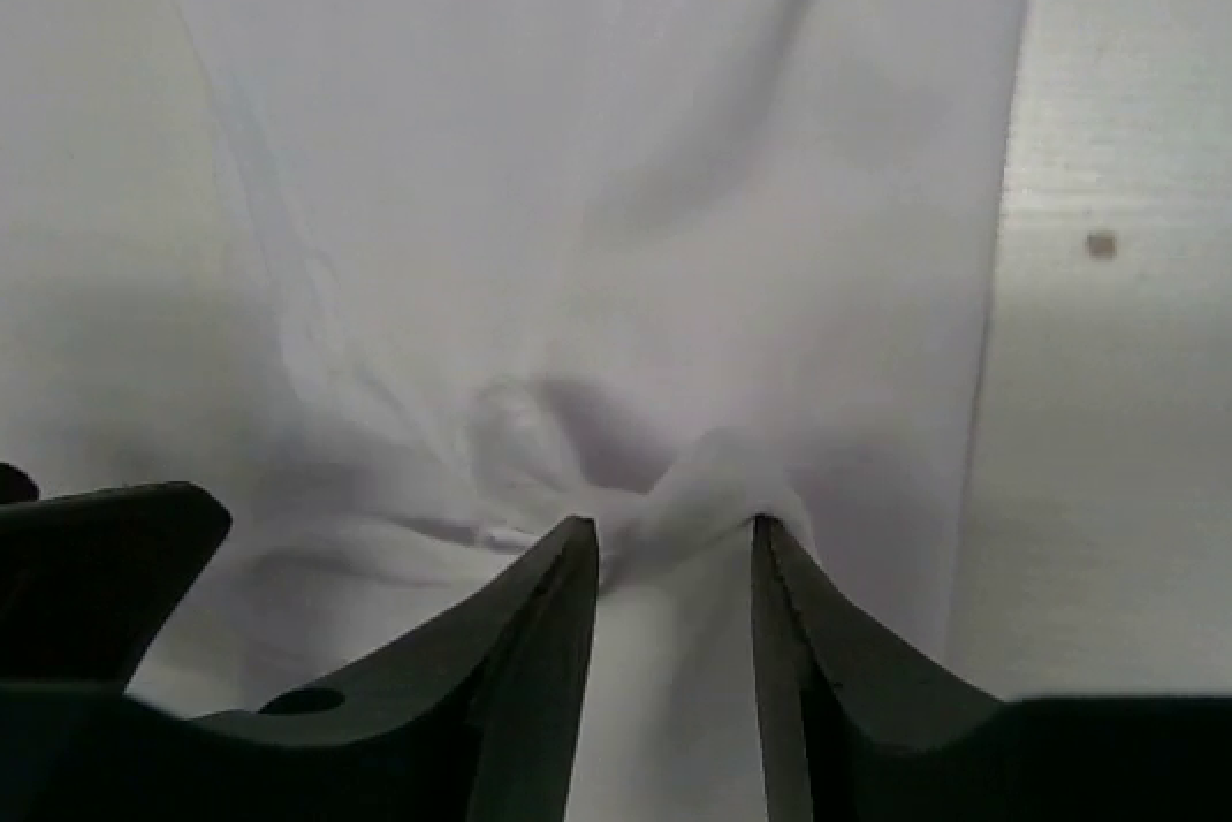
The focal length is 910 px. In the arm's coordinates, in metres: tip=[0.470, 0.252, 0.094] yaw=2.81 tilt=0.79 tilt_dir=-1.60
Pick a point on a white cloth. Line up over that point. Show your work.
White cloth: pixel (613, 178)
Going straight down, the gripper lands at: (772, 469)
Offset right in the picture ≈ -0.040 m
Offset up in the picture ≈ 0.069 m
Picture right, in the arm's axes = (cos(yaw), sin(yaw)) = (cos(2.81), sin(2.81)) = (-0.946, 0.326)
Picture up, in the arm's axes = (-sin(yaw), cos(yaw)) = (-0.326, -0.946)
Move = offset right × picture right + offset up × picture up = -0.040 × (-0.946, 0.326) + 0.069 × (-0.326, -0.946) = (0.015, -0.078) m
Target = tip + move = (0.470, 0.252) + (0.015, -0.078) = (0.485, 0.174) m
Length of the move = √(0.015² + (-0.078)²) = 0.079 m
Lined up to begin with (within 0.02 m)? 0.079 ≥ 0.02, so no
